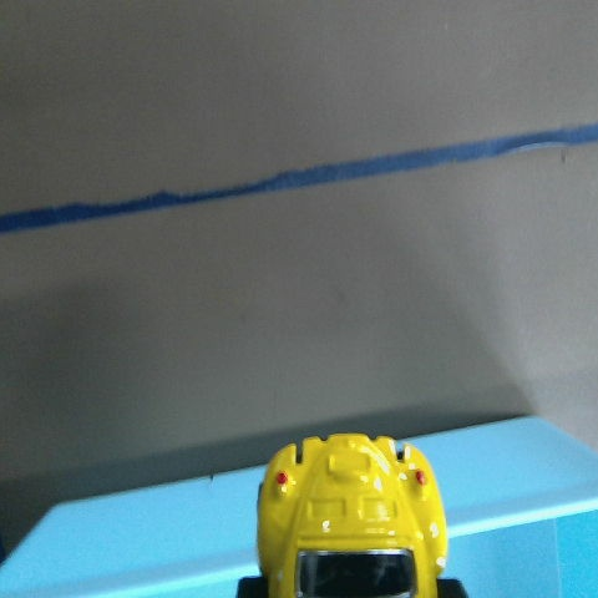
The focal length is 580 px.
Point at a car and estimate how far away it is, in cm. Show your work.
Location: (351, 511)
Edge pixels: (258, 515), (444, 515)
Size in the image = 444 - 258 = 186 px
True size ≈ 4.6 cm
Distance from the camera = focal length · true size / size in the image = 580 · 4.6 / 186 = 14.3 cm
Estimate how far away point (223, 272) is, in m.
0.314
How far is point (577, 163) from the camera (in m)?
0.314
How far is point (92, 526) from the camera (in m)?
0.299
